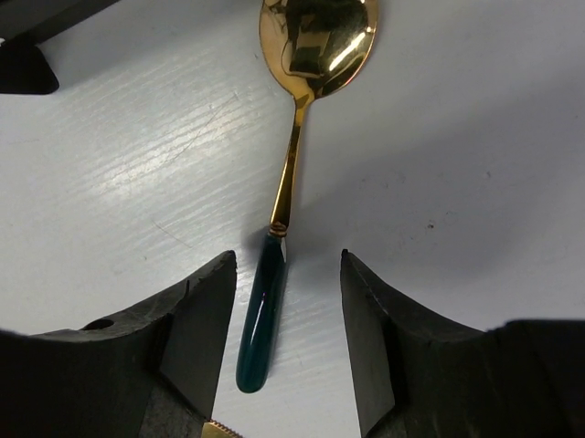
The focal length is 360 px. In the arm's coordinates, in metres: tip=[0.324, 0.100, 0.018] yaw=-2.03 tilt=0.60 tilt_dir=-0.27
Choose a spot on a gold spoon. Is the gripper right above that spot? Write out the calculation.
Gold spoon: pixel (315, 41)
Going straight down, the gripper lands at: (288, 257)
Gap right in the image: about 0.010 m
Gap up in the image: about 0.084 m
Image right, in the arm's axes = (cos(yaw), sin(yaw)) = (cos(-2.03), sin(-2.03)) = (-0.443, -0.896)
Image up, in the arm's axes = (-sin(yaw), cos(yaw)) = (0.896, -0.443)
Move = gap right * image right + gap up * image up = 0.010 * (-0.443, -0.896) + 0.084 * (0.896, -0.443) = (0.071, -0.046) m
New position = tip + move = (0.324, 0.100) + (0.071, -0.046) = (0.395, 0.054) m
Length of the move = sqrt(0.071^2 + (-0.046)^2) = 0.085 m
Lined up (within 0.02 m)? 0.085 >= 0.02, so no
